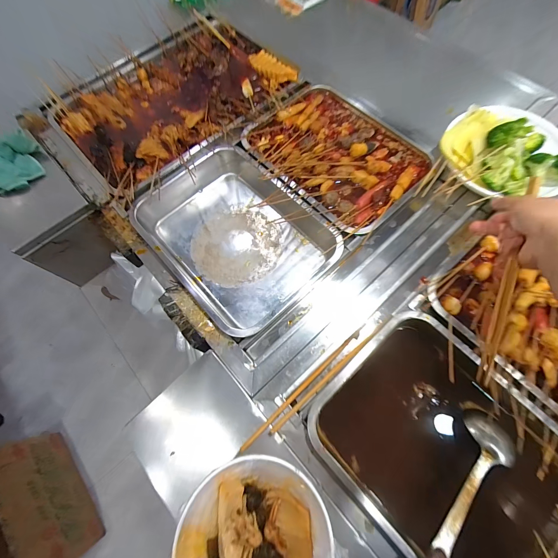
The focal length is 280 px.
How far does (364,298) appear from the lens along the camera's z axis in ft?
1.760

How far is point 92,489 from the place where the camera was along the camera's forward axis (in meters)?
1.076

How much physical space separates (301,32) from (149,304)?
41.59 inches

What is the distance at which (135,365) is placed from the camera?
1.308 meters

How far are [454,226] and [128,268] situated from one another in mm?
724

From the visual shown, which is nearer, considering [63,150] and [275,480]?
[275,480]

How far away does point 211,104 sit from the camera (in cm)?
74.5

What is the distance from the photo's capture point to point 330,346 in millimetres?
490

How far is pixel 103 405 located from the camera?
125.1 centimetres

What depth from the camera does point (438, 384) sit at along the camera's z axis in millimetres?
507

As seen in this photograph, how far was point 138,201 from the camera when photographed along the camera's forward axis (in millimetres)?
601

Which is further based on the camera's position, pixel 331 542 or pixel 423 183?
pixel 423 183

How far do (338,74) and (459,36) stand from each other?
1440 millimetres

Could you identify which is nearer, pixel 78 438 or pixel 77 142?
pixel 77 142

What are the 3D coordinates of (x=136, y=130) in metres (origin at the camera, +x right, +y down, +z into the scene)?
(-0.367, -0.381, 0.724)

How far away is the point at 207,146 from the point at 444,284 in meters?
0.590

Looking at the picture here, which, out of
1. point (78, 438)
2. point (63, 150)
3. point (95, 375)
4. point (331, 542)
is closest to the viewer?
point (331, 542)

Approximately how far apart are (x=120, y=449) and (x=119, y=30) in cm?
146.1

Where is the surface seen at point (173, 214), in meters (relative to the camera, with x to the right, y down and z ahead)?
(-0.254, -0.155, 0.679)

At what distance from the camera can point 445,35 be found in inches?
72.59

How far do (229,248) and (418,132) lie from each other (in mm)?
947

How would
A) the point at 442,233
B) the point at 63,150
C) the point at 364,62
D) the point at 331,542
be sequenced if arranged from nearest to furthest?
the point at 331,542 < the point at 442,233 < the point at 63,150 < the point at 364,62

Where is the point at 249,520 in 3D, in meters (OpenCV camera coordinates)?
(-0.037, 0.306, 0.356)
